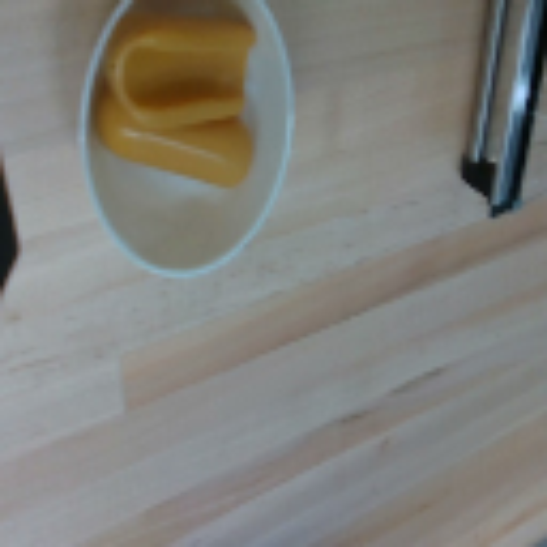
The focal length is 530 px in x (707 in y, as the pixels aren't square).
Prompt: What distance is the spot at pixel [198, 138] from the camera at in cm?
Response: 29.2 centimetres from the camera.

Prompt: Depth reading at the spot at pixel [519, 318] in cm?
Response: Depth: 52.8 centimetres.

Prompt: Guess how far the spot at pixel [79, 510] is from the lens. Give it in cm.
Response: Estimated at 37.6 centimetres.

Prompt: Looking at this photo, is the spot at pixel [480, 164] or the spot at pixel [314, 113] farther from where the picture was taken?
Response: The spot at pixel [480, 164], it's more distant.

Prompt: How far back from the lens is the spot at pixel [459, 130] in cm?
Response: I'd say 41.2 centimetres.

Prompt: Compute the norm of the vector from the spot at pixel [459, 130] to the spot at pixel [314, 113]. Give it in cm.
Response: Close to 13.1 centimetres.

